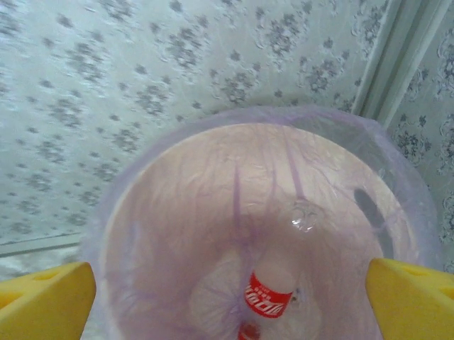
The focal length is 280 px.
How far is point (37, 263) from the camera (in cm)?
55.1
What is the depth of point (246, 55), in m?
0.34
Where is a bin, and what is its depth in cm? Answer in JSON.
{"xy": [162, 212], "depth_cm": 33.5}
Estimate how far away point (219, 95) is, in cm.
37.8
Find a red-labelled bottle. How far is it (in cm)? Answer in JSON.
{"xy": [273, 290], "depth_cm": 36.4}
